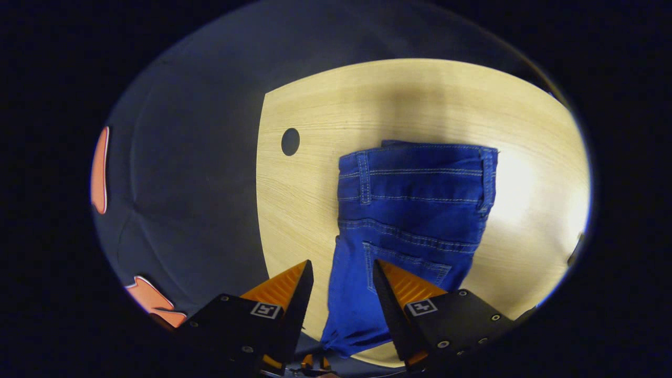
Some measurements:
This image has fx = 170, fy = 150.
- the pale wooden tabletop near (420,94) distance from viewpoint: 0.137 m
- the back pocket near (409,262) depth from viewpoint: 0.164 m
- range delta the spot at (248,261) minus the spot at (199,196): 0.136 m
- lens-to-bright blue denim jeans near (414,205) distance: 0.158 m
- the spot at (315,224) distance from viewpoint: 0.266 m
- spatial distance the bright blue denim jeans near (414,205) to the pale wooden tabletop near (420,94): 0.138 m
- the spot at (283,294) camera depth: 0.086 m
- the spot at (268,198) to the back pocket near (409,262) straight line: 0.291 m
